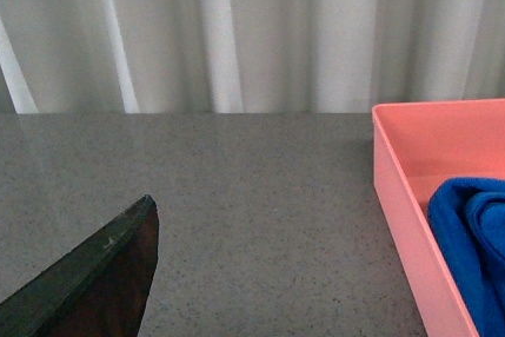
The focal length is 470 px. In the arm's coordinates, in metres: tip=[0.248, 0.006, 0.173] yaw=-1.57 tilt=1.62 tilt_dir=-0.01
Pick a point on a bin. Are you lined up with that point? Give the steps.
Bin: pixel (401, 207)
Spot straight below the gripper: below the picture
Error right in the picture: about 0.077 m
Error up in the picture: about 0.262 m
Picture right, in the arm's axes = (cos(yaw), sin(yaw)) = (cos(-1.57), sin(-1.57)) = (0.001, -1.000)
Picture up, in the arm's axes = (-sin(yaw), cos(yaw)) = (1.000, 0.001)
Move = error right * picture right + error up * picture up = 0.077 * (0.001, -1.000) + 0.262 * (1.000, 0.001) = (0.262, -0.077) m
Goal = tip + move = (0.248, 0.006) + (0.262, -0.077) = (0.510, -0.071) m
Length of the move = sqrt(0.262^2 + (-0.077)^2) = 0.273 m
Lined up (within 0.02 m)? 0.273 >= 0.02, so no
